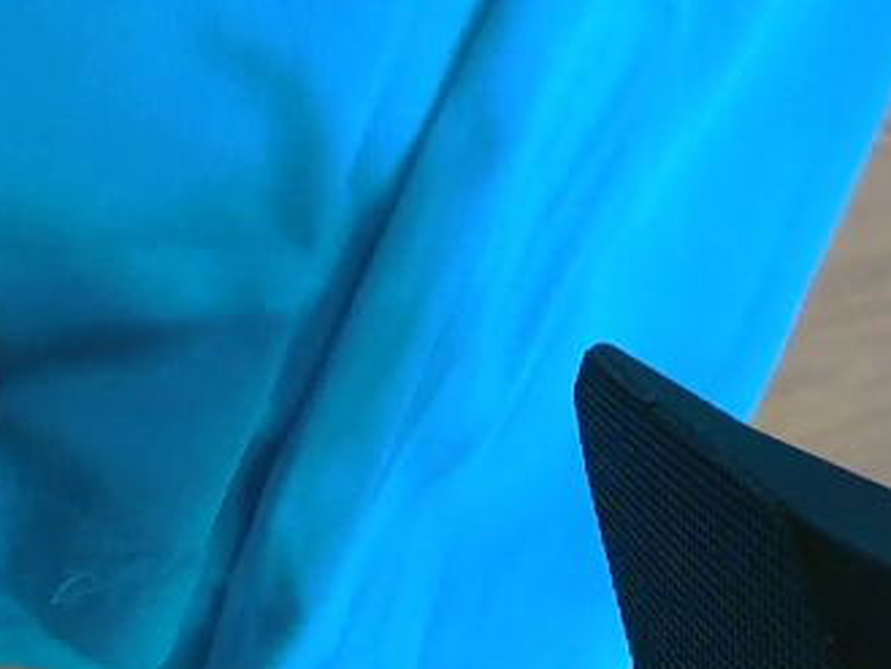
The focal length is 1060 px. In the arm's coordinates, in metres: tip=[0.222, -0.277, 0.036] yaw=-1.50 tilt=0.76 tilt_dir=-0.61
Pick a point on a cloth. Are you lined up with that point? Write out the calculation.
Cloth: at (288, 9)
Spot straight below the gripper: (207, 325)
Offset right in the picture ≈ 0.015 m
Offset up in the picture ≈ 0.047 m
Picture right, in the arm's axes = (cos(yaw), sin(yaw)) = (cos(-1.50), sin(-1.50)) = (0.071, -0.997)
Picture up, in the arm's axes = (-sin(yaw), cos(yaw)) = (0.997, 0.071)
Move = offset right × picture right + offset up × picture up = 0.015 × (0.071, -0.997) + 0.047 × (0.997, 0.071) = (0.048, -0.012) m
Goal = tip + move = (0.222, -0.277) + (0.048, -0.012) = (0.270, -0.289) m
Distance to move = √(0.048² + (-0.012)²) = 0.049 m
Lined up (within 0.02 m)? 0.049 ≥ 0.02, so no
